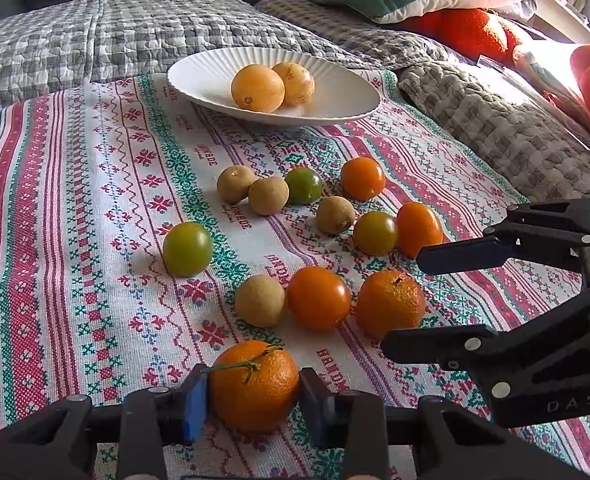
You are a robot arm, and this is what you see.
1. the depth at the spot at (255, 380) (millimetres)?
130 mm.
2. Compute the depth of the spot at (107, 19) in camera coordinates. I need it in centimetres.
43.7 cm.
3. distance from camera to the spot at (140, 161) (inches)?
10.9 in.
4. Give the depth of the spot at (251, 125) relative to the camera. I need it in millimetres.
344 mm.
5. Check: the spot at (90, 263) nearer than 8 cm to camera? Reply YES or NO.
NO.
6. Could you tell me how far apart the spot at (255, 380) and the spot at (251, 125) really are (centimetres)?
26.8 cm.
